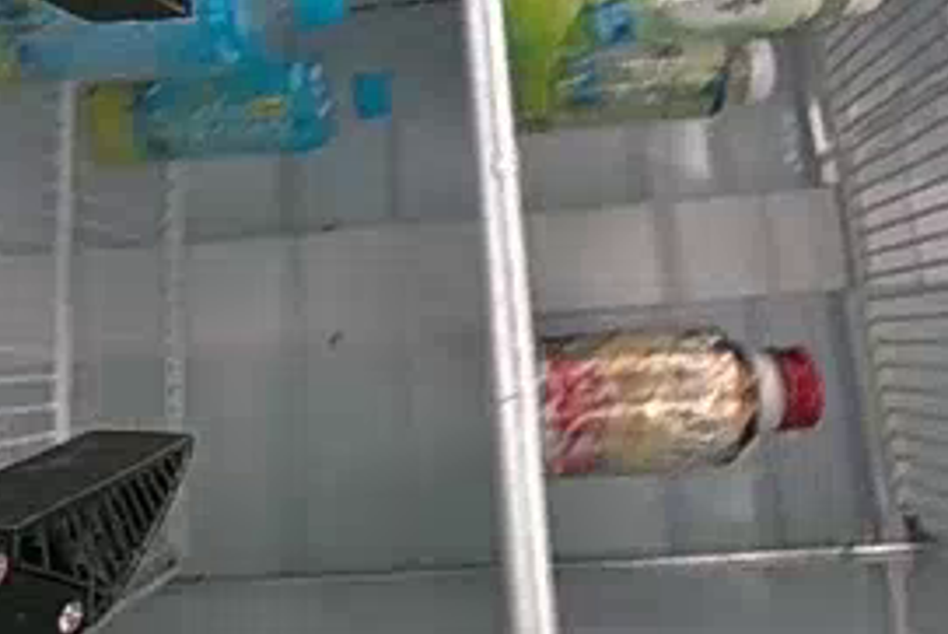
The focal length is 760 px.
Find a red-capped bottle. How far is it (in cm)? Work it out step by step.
Location: (652, 404)
Edge pixels: (680, 330), (685, 470)
Apparent size = √((685 - 680)² + (470 - 330)²) = 140 px
True size ≈ 6.1 cm
Depth = focal length · true size / apparent size = 760 · 6.1 / 140 = 33.1 cm
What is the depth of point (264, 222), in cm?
67.1
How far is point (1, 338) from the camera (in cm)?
61.4
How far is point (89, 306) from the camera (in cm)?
63.9
